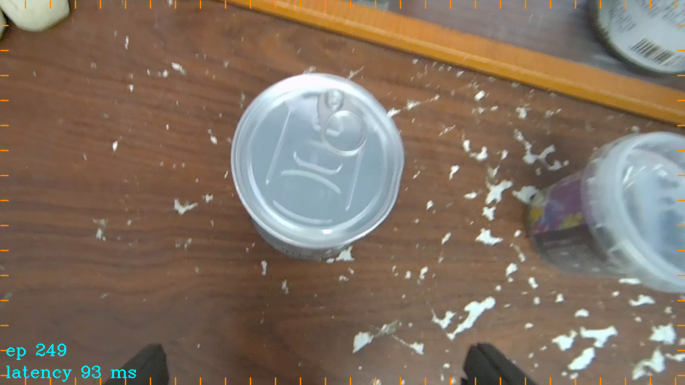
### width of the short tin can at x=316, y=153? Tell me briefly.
In reality, the short tin can at x=316, y=153 is 0.075 m wide.

